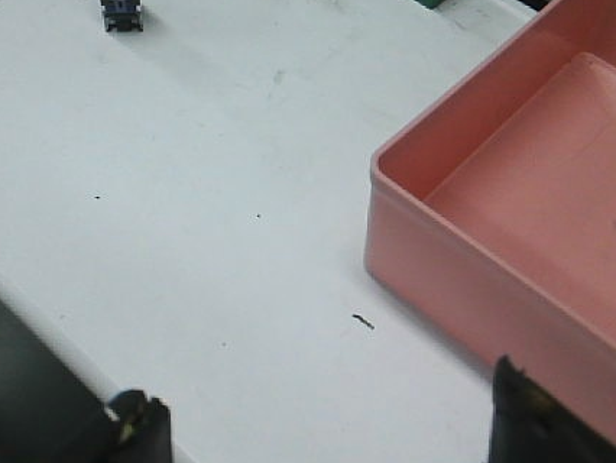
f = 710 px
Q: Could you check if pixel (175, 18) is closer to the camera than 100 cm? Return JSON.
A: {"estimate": true}
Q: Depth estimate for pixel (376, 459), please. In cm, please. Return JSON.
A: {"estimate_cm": 39.5}
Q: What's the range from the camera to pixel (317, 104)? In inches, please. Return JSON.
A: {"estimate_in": 21.2}
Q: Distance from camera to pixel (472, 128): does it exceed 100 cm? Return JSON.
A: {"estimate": false}
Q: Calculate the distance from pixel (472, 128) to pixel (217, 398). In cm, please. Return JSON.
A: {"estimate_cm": 24.4}
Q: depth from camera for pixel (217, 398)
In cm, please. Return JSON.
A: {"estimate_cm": 40.7}
